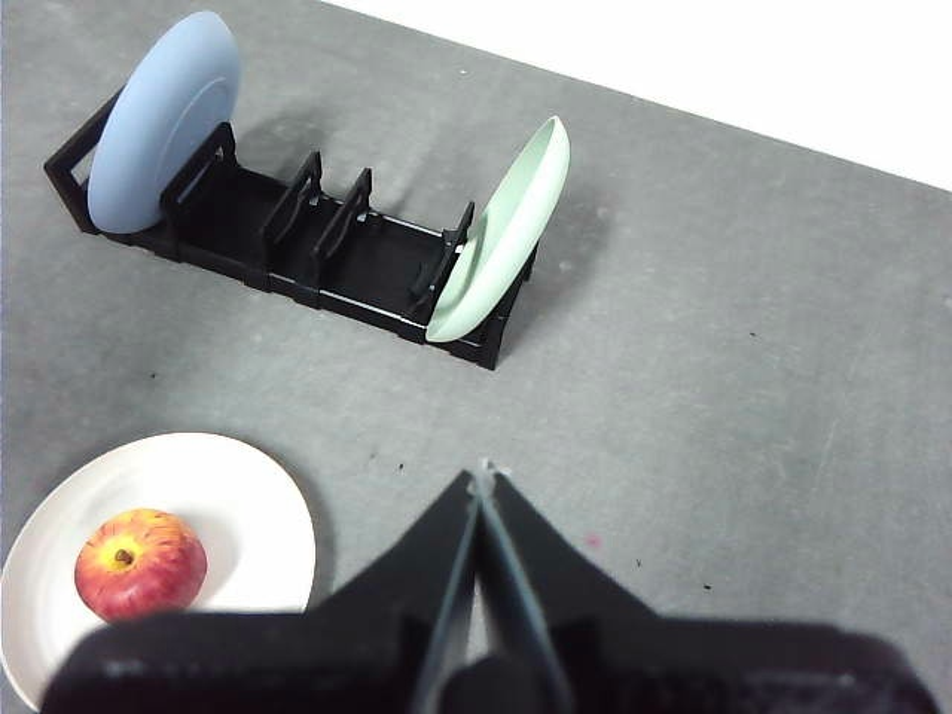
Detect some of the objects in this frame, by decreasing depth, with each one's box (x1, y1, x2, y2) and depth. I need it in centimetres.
1. black dish rack: [45, 92, 536, 369], 61.9 cm
2. white plate: [0, 433, 315, 710], 49.6 cm
3. white plate: [88, 10, 239, 234], 49.4 cm
4. white plate: [425, 116, 570, 342], 43.6 cm
5. red apple: [74, 509, 207, 622], 41.3 cm

